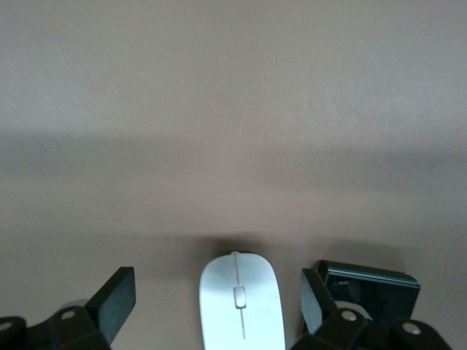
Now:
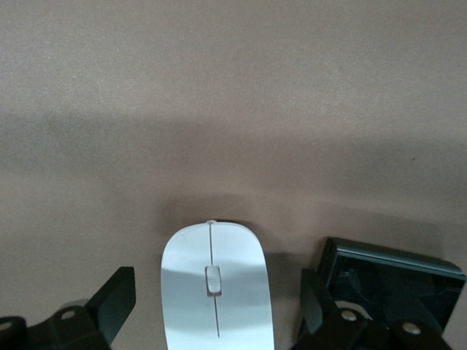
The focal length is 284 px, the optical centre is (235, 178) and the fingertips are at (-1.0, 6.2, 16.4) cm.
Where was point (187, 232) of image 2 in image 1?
[219, 261]
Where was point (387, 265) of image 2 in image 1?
[364, 280]
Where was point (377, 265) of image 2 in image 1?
[357, 280]
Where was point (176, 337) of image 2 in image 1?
[213, 340]
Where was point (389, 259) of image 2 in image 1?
[365, 276]
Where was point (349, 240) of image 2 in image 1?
[337, 262]
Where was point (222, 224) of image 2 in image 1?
[244, 255]
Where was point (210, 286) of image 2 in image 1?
[237, 302]
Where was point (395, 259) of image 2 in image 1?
[370, 276]
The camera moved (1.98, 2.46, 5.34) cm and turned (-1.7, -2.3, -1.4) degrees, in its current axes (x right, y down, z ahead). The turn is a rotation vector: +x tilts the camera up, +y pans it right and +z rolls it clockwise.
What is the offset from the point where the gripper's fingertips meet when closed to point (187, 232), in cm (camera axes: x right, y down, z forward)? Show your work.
Match in image 1: (219, 261)
Lens distortion: small
Corrected for the turn = (219, 261) rotated by (1.7, 2.3, 1.4) degrees = (229, 252)
Shift in x = 229 - 187 = 42 px
Pixels from centre = 229 - 235 = -6 px
Depth = (focal length × move right - pixels from centre × move ahead) / shift = (284 × 1.98 - (-6) × 5.34) / 42 = (562.32 - (-32.04)) / 42 = 594.36 / 42 = 14.2 cm
Right of the camera = (x - centre x) × depth / focal length = (187 - 235) × 14.2 / 284 = -2.4 cm
Down from the camera = (y - centre y) × depth / focal length = (232 - 178) × 14.2 / 284 = 2.7 cm
From the fingertips = (right, down, depth) - fingertips = (-2.4, 2.7, 14.2) - (-1.0, 6.2, 16.4) = (-1.4, -3.5, -2.2) cm
Between the fingers? no
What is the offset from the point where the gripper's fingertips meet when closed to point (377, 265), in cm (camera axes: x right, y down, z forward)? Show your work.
Match in image 1: (357, 280)
Lens distortion: small
Corrected for the turn = (357, 280) rotated by (1.7, 2.3, 1.4) degrees = (367, 275)
Shift in x = 367 - 377 = -10 px
Pixels from centre = 367 - 235 = 132 px
Depth = (focal length × move right - pixels from centre × move ahead) / shift = (284 × 1.98 - 132 × 5.34) / (-10) = (562.32 - 704.88) / (-10) = -142.56 / (-10) = 14.3 cm
Right of the camera = (x - centre x) × depth / focal length = (377 - 235) × 14.3 / 284 = 7.2 cm
Down from the camera = (y - centre y) × depth / focal length = (265 - 178) × 14.3 / 284 = 4.4 cm
From the fingertips = (right, down, depth) - fingertips = (7.2, 4.4, 14.3) - (-1.0, 6.2, 16.4) = (8.2, -1.8, -2.1) cm
Between the fingers? no
